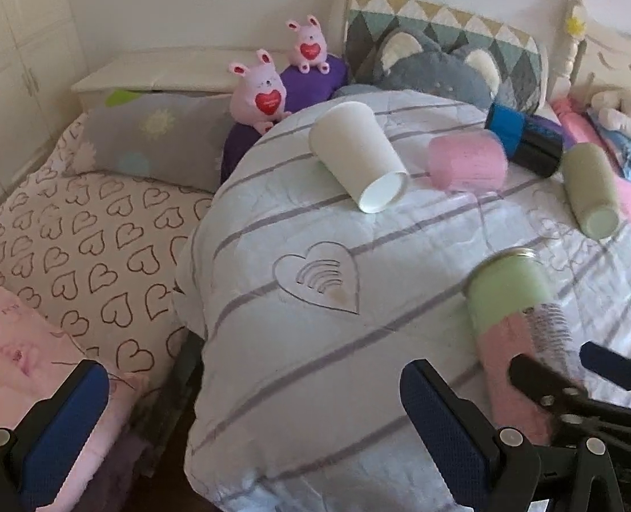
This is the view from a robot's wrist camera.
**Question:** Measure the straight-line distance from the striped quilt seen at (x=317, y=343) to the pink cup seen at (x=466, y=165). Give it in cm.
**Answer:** I'd say 22.5 cm.

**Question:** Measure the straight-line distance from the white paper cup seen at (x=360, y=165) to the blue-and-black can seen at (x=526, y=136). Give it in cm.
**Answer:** I'd say 25.7 cm.

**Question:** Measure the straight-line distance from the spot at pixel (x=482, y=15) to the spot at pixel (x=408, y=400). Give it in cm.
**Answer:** I'd say 134.3 cm.

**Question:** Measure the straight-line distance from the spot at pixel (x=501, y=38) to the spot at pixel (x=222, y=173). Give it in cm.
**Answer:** I'd say 99.5 cm.

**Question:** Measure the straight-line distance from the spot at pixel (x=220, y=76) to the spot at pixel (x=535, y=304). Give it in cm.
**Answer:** I'd say 121.9 cm.

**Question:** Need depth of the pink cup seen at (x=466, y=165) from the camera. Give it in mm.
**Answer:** Somewhere near 316 mm.

